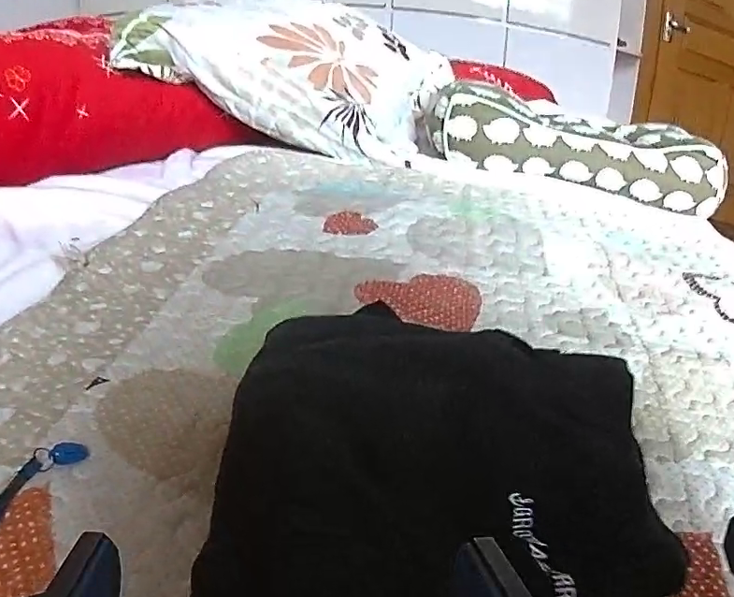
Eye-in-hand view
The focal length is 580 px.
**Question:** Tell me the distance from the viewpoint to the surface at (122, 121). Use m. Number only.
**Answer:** 0.650

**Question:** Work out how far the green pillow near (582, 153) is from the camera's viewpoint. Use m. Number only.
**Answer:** 0.707

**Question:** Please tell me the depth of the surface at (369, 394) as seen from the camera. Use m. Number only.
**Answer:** 0.231

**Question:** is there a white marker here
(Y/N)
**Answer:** N.

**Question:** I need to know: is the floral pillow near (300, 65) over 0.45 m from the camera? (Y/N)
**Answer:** Y.

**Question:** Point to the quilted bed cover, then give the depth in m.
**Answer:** (617, 281), 0.482 m

